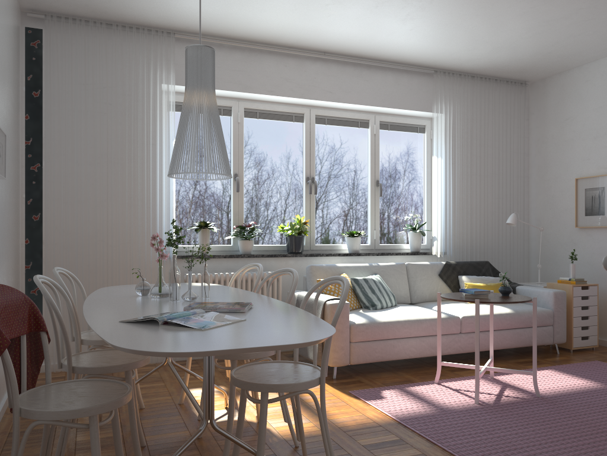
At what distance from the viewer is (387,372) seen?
4.27m

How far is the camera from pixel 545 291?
4.95 metres

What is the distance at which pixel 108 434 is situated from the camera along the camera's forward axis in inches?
115

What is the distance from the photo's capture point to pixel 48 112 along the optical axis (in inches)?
166

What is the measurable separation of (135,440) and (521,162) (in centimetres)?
525

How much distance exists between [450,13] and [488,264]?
2.60 metres

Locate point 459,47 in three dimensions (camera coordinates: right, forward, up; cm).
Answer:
(149, 503, 181)

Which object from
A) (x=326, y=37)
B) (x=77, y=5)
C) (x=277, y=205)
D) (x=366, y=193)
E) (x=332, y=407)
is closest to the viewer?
(x=332, y=407)

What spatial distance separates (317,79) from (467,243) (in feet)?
7.85

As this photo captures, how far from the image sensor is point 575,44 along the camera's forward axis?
494 cm

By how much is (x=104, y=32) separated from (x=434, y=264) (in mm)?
3705

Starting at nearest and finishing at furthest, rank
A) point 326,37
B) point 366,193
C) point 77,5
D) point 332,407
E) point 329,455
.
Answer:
point 329,455, point 332,407, point 77,5, point 326,37, point 366,193

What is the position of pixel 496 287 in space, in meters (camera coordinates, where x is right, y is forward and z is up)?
(1.85, 5.03, -0.48)

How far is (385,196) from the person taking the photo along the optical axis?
578cm

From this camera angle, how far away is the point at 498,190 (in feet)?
19.5

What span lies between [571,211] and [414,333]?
2.65 meters

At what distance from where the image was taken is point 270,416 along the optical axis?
127 inches

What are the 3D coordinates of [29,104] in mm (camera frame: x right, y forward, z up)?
(-2219, 4255, 1075)

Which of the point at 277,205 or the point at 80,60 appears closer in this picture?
the point at 80,60

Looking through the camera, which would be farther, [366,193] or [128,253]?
[366,193]

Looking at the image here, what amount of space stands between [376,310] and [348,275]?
0.50 meters

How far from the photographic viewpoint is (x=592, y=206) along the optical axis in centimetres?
539

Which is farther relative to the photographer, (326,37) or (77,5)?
(326,37)
